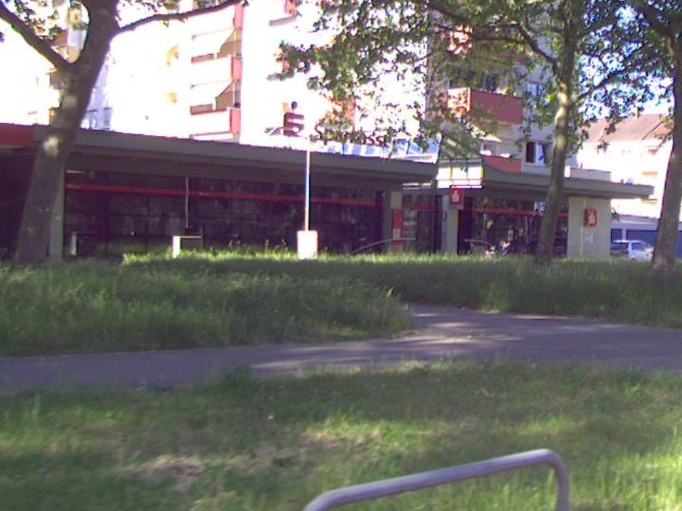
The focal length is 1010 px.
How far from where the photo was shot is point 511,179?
42500 mm

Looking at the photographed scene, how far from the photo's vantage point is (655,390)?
8.18 metres

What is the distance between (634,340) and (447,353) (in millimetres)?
3229

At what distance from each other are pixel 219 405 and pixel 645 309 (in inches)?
417

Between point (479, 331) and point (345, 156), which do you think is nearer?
point (479, 331)

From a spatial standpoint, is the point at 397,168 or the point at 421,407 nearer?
the point at 421,407

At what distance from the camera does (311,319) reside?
12.4 meters

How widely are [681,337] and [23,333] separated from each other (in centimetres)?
818

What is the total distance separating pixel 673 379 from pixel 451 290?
395 inches

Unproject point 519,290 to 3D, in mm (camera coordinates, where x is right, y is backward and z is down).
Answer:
(3163, -17610, 583)

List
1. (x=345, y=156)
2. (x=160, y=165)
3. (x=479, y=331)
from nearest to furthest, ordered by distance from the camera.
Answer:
(x=479, y=331)
(x=160, y=165)
(x=345, y=156)

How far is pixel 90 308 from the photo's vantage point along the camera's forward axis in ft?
36.7

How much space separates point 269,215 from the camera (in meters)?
37.2

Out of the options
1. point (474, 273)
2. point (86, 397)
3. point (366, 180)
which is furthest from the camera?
point (366, 180)

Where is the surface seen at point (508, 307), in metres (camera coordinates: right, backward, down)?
(2.89, -17.22, 0.86)

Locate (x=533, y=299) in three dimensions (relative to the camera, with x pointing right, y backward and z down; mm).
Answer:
(3314, -17192, 714)

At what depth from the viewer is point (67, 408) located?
6819 millimetres

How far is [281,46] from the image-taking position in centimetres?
2796

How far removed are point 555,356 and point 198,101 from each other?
153ft

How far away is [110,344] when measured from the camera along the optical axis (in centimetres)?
1003

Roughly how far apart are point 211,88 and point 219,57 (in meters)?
1.70

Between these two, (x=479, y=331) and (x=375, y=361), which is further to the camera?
(x=479, y=331)

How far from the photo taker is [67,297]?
11515mm
